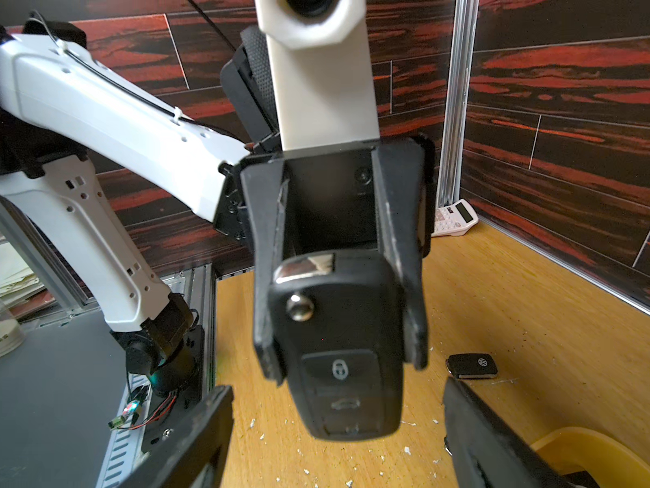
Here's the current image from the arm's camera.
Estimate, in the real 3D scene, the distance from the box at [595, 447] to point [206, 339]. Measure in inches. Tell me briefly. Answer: Estimated: 22.2 inches.
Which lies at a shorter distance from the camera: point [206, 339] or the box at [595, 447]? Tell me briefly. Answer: That would be the box at [595, 447].
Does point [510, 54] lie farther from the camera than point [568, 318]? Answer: yes
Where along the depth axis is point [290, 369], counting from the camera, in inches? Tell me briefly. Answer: Roughly 3.0 inches.
